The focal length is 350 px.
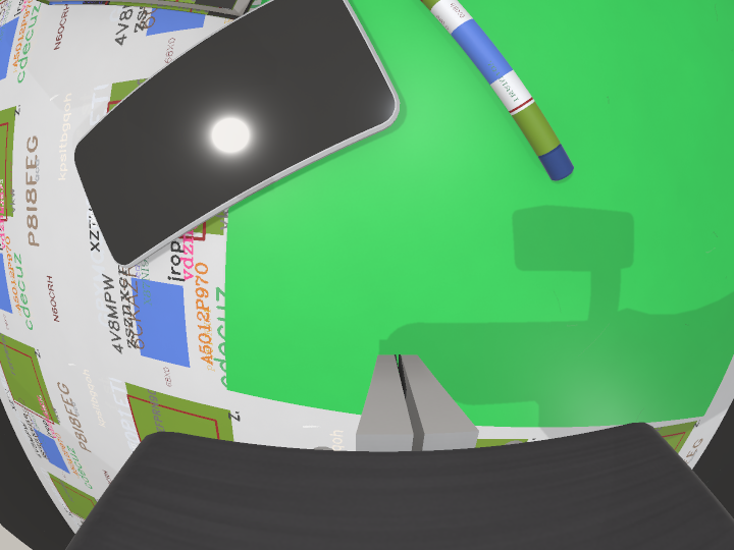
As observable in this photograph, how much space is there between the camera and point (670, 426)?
0.590ft

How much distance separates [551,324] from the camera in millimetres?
157

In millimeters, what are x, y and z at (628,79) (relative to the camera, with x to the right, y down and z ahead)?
(128, -96, 121)

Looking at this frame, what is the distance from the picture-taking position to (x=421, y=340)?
6.35 inches

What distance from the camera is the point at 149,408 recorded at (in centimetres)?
18.3

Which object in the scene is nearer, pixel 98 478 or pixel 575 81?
pixel 575 81

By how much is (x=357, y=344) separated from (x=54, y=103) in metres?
0.223

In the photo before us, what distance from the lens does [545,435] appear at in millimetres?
179

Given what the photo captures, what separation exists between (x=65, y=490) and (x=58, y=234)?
0.304 m

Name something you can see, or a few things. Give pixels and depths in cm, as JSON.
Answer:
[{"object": "phone", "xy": [231, 121], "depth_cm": 12.8}, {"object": "marker", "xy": [504, 85], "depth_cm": 11.8}]

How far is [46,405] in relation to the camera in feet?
0.637

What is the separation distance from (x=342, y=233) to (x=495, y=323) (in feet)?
0.269

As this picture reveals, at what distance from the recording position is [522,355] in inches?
6.40

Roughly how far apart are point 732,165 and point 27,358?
1.681 ft

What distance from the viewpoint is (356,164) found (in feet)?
0.460

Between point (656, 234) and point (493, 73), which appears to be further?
point (656, 234)

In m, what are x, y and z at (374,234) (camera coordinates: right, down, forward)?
(0.003, -0.017, 0.148)

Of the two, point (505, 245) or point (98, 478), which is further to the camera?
point (98, 478)
